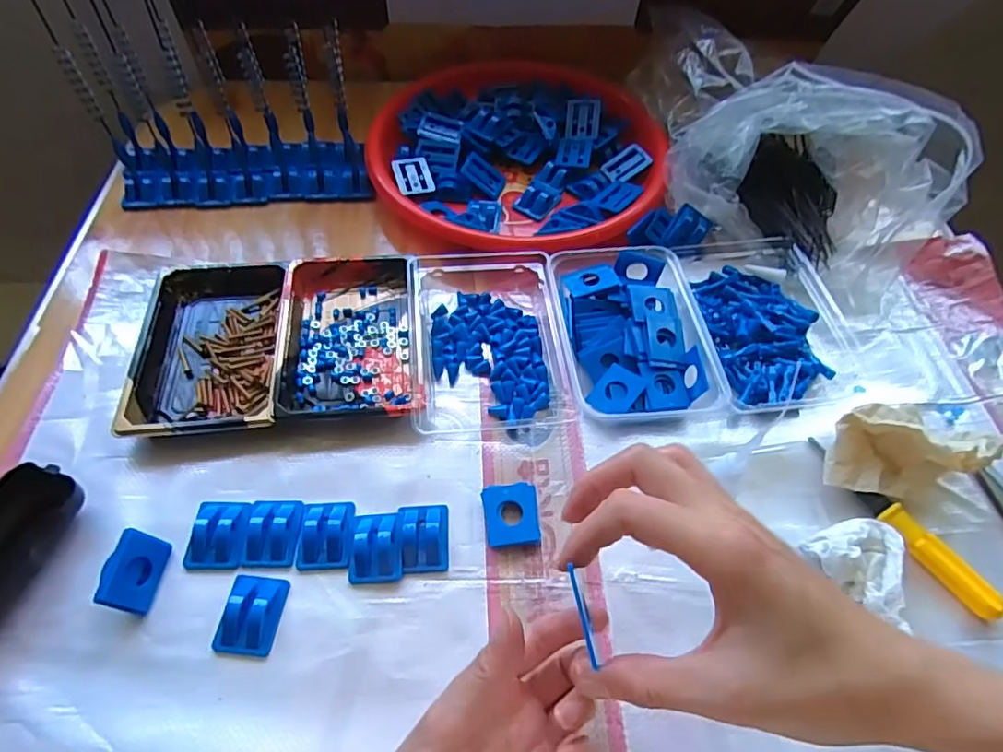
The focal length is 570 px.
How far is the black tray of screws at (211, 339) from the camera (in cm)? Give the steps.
Edges: (113, 432), (287, 267)
True span ≈ 18.7 cm
Span in pixels = √((287 − 113)² + (432 − 267)²) = 240 px
Distance from the camera = focal length × true span / span in pixels = 570 × 18.7 / 240 = 44.4 cm
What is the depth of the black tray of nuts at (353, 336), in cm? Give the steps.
Edges: (344, 259), (344, 414)
True span ≈ 12.4 cm
Span in pixels = 414 − 259 = 155 px
Distance from the camera = focal length × true span / span in pixels = 570 × 12.4 / 155 = 45.6 cm
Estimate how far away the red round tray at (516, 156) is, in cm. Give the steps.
Edges: (365, 154), (668, 154)
True span ≈ 31.2 cm
Span in pixels = 668 − 365 = 303 px
Distance from the camera = focal length × true span / span in pixels = 570 × 31.2 / 303 = 58.7 cm
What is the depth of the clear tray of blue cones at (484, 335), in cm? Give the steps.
Edges: (493, 255), (493, 439)
True span ≈ 14.9 cm
Span in pixels = 439 − 255 = 184 px
Distance from the camera = focal length × true span / span in pixels = 570 × 14.9 / 184 = 46.2 cm
